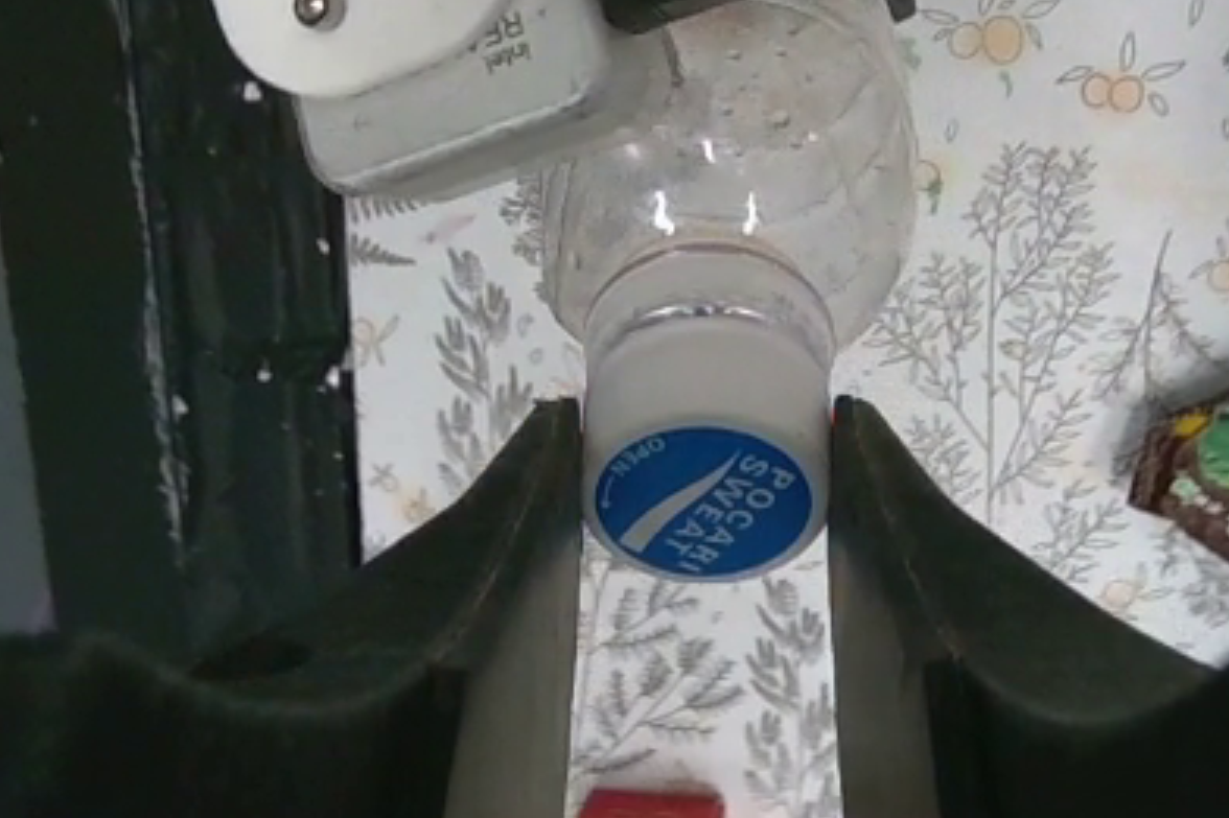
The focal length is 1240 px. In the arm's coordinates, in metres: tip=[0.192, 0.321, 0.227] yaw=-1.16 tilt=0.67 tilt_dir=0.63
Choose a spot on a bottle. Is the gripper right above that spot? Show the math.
Bottle: at (719, 249)
Spot straight below the gripper: (714, 429)
Gap right in the image ~ -0.001 m
Gap up in the image ~ 0.020 m
Image right, in the arm's axes = (cos(yaw), sin(yaw)) = (cos(-1.16), sin(-1.16)) = (0.399, -0.917)
Image up, in the arm's axes = (-sin(yaw), cos(yaw)) = (0.917, 0.399)
Move = gap right * image right + gap up * image up = -0.001 * (0.399, -0.917) + 0.020 * (0.917, 0.399) = (0.018, 0.009) m
Goal = tip + move = (0.192, 0.321) + (0.018, 0.009) = (0.210, 0.330) m
Distance to move = sqrt(0.018**2 + 0.009**2) = 0.02012 m
Lined up (within 0.02 m)? 0.02012 >= 0.02, so no
